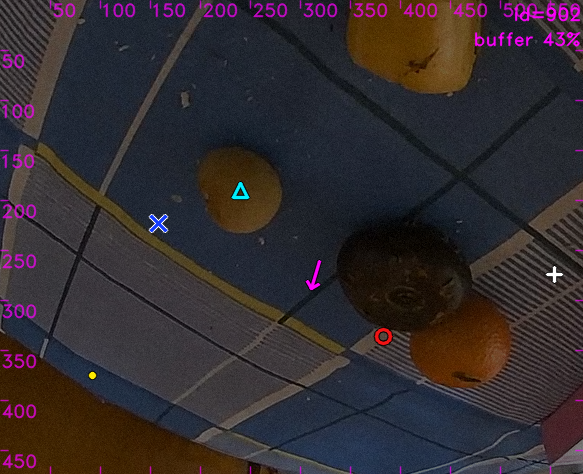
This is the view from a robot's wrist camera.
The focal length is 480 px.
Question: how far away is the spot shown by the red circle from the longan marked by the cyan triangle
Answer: 10.6 cm

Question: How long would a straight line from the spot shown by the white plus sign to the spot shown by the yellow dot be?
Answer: 30.5 cm

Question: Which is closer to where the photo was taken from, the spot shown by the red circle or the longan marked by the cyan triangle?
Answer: the longan marked by the cyan triangle

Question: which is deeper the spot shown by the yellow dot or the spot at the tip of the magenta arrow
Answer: the spot shown by the yellow dot

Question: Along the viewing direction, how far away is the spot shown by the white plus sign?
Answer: 17.0 cm

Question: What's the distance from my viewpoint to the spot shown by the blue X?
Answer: 19.4 cm

